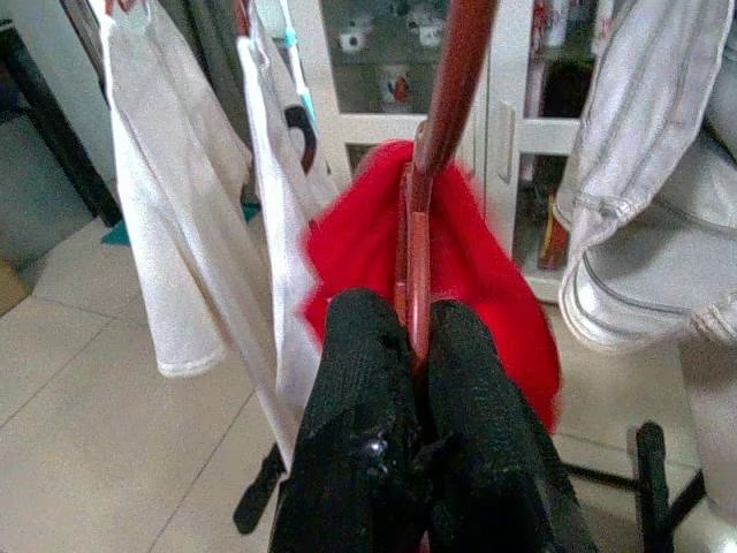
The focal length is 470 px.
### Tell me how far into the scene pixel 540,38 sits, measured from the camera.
75.9 centimetres

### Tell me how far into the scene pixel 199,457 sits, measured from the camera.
95.6 centimetres

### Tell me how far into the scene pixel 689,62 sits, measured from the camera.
29.1 centimetres

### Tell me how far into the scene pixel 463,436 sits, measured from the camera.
6.2 centimetres

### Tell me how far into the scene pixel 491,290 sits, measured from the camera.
13.7 centimetres

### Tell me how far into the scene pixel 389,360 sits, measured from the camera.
6.9 centimetres

